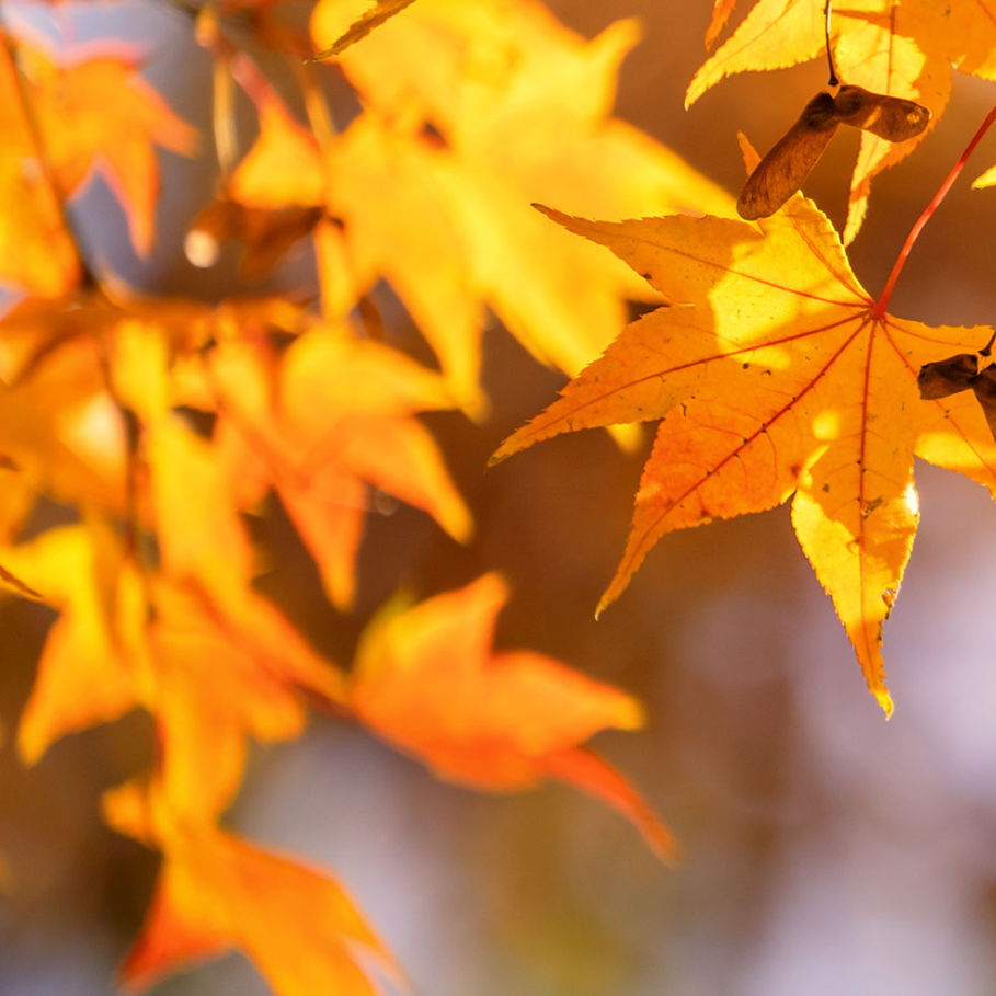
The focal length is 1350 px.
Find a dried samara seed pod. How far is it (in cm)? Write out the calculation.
Location: (817, 138)
Endpoints: (736, 202), (912, 101)
Size in the image = √((912 − 736)² + (202 − 101)²) = 203 px
True size ≈ 2.6 cm
Depth = focal length × true size ÷ size in the image = 1350 × 2.6 ÷ 203 = 17.3 cm
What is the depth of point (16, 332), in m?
0.26
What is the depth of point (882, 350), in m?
0.19
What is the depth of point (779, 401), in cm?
18.8
